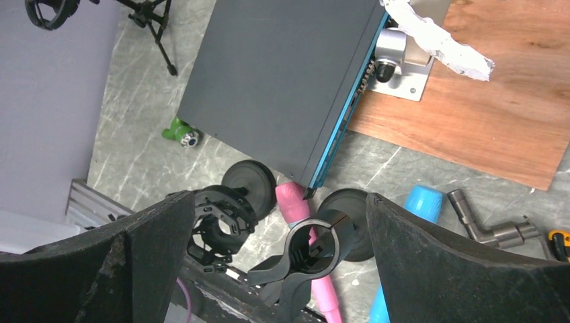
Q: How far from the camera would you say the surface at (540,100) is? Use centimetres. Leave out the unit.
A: 34.4
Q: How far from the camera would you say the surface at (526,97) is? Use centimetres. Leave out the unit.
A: 35.0
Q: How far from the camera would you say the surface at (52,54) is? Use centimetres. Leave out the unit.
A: 62.2
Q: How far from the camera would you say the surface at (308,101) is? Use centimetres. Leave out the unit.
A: 41.5
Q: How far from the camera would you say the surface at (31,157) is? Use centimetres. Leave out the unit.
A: 64.4
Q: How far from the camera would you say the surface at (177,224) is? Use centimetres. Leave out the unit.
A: 12.6
